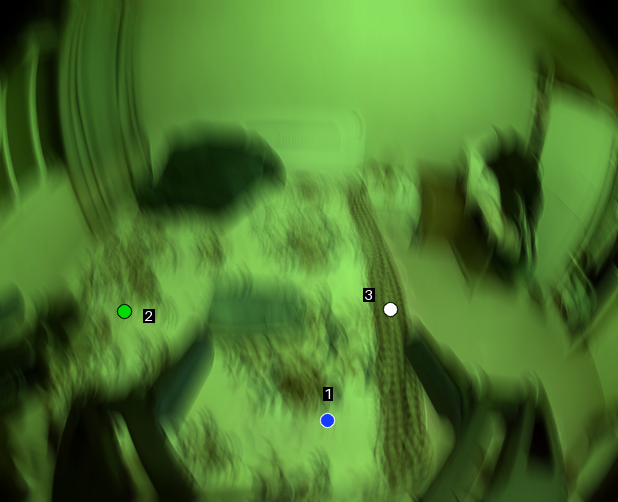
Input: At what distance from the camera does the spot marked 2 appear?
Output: 0.834 meters
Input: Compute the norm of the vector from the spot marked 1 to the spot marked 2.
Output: 0.969 meters
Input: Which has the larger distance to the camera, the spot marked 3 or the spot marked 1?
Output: the spot marked 3
